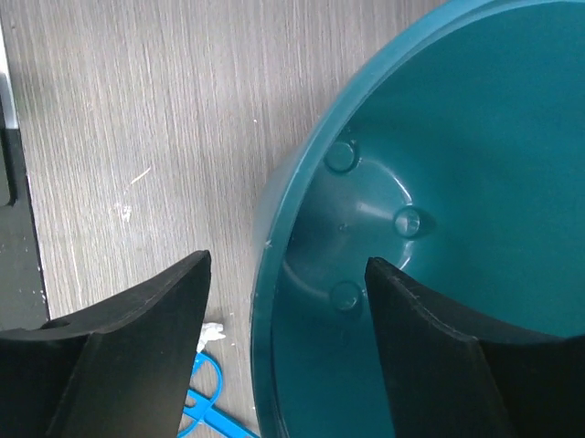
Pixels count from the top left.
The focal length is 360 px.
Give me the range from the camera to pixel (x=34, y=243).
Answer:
33.6cm.
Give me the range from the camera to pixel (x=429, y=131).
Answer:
29.5cm.
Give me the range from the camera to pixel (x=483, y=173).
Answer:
29.8cm.
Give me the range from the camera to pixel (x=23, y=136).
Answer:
32.5cm.
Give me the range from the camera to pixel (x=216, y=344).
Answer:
38.2cm.
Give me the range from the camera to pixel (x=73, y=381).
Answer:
5.9cm.
